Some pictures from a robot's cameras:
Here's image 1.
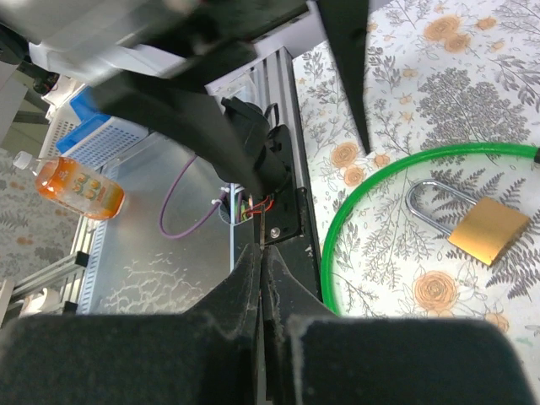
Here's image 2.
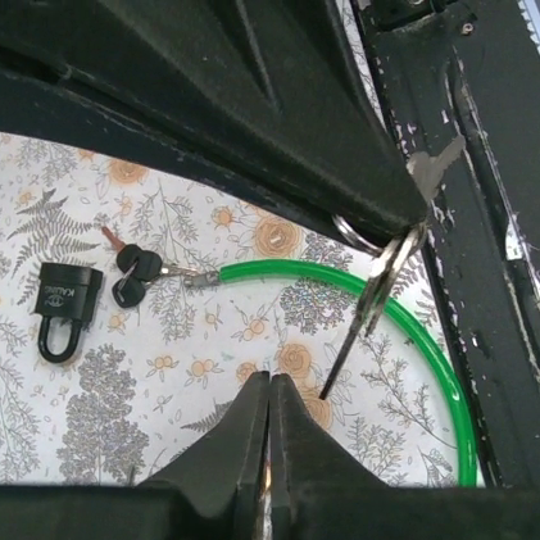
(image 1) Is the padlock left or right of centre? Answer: Right.
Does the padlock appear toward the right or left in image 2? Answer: Left.
